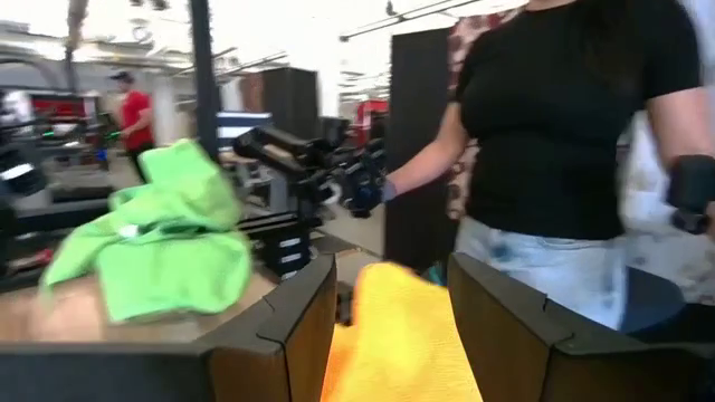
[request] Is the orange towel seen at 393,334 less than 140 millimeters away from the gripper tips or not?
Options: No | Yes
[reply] Yes
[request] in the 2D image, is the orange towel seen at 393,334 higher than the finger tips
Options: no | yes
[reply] no
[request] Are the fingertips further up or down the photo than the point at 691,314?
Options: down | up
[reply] up
